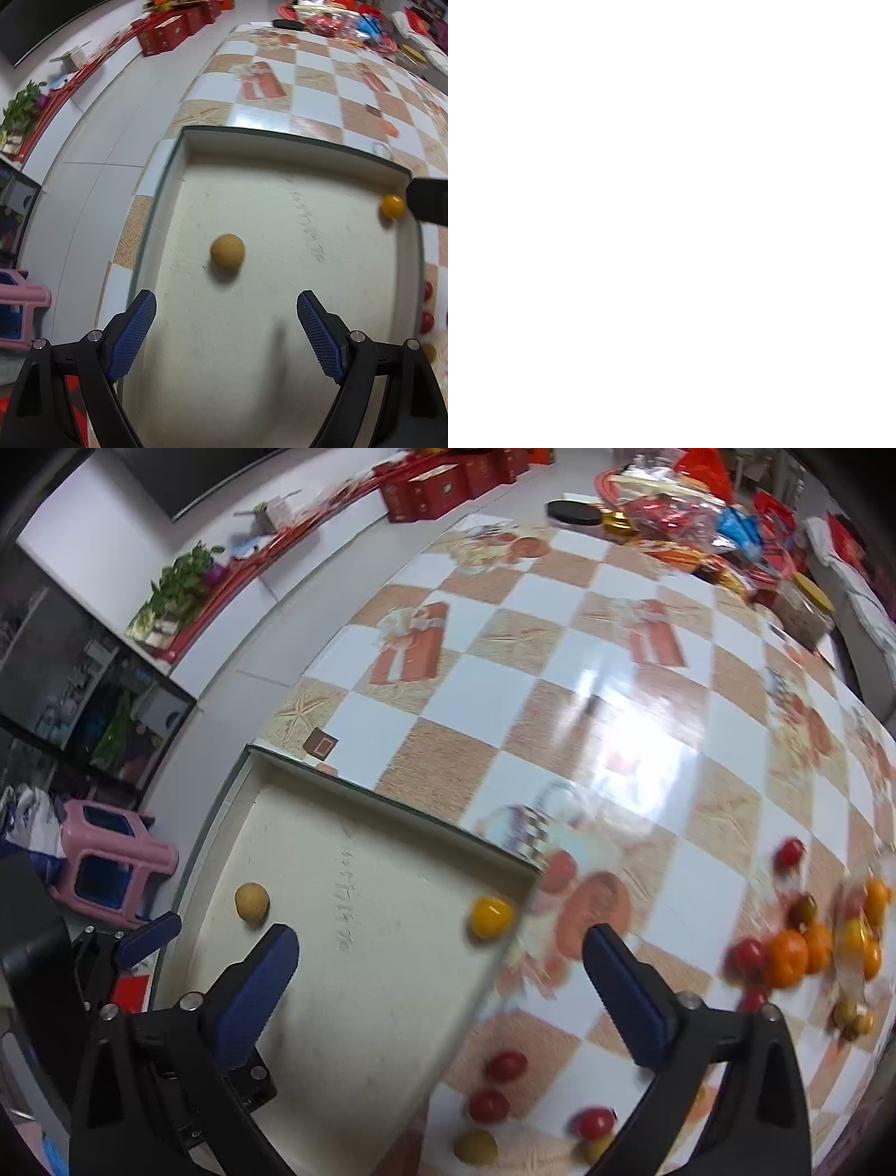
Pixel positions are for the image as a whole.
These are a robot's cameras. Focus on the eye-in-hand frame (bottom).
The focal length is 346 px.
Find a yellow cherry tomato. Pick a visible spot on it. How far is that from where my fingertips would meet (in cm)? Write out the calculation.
Where the fingertips would meet: at (442, 925), depth ~ 12.9 cm
Yellow cherry tomato: at (493, 917), depth ~ 16.6 cm
Ahead = object depth - fingertip depth = 16.6 - 12.9 = 3.7 cm
Right of the fingertips ~ 2.5 cm
Down from the fingertips ~ 0.6 cm
Total distance = sqrt(ahead**2 + right**2 + down**2) = sqrt(3.7**2 + 2.5**2 + 0.6**2) = 4.5 cm
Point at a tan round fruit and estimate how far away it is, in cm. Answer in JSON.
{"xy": [253, 903], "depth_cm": 19.0}
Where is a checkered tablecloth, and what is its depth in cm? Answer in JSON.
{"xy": [559, 642], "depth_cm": 22.6}
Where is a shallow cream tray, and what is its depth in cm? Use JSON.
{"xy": [391, 807], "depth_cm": 18.0}
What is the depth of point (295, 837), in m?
0.217
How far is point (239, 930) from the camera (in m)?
0.208
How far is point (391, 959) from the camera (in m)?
0.185
